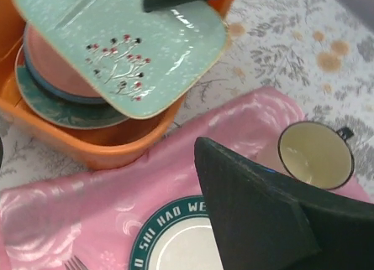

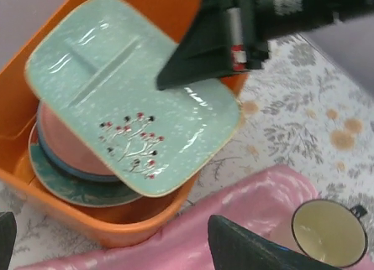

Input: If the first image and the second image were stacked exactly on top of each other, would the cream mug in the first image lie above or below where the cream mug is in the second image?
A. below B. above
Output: B
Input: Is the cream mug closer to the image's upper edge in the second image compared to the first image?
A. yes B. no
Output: B
